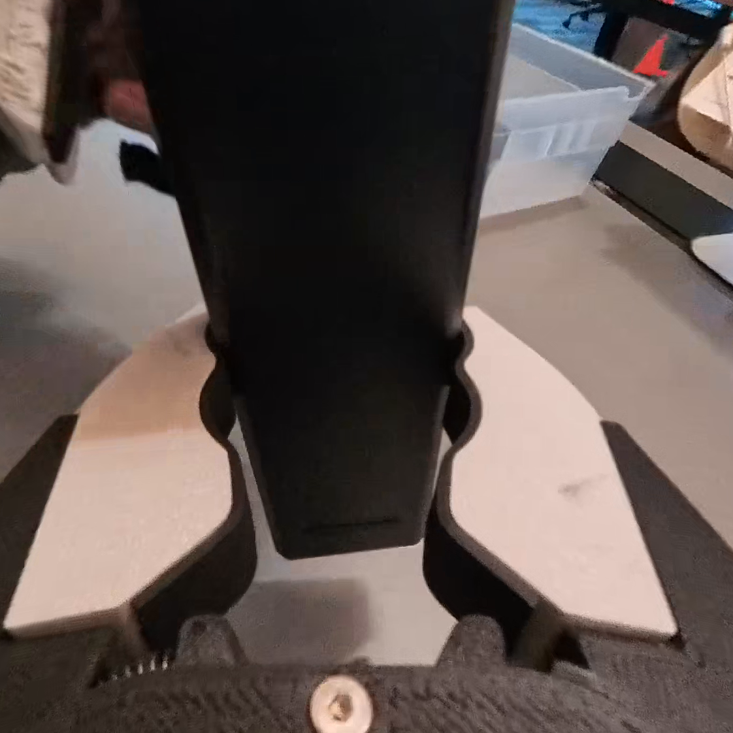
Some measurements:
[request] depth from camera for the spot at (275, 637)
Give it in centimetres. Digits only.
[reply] 20.0
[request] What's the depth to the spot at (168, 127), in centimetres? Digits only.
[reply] 7.1
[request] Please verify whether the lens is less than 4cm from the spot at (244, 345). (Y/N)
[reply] N.
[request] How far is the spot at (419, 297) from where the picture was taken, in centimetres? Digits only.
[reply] 9.9
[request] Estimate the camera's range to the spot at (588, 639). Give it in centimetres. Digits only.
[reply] 6.3
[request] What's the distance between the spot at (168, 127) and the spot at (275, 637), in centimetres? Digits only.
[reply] 18.6
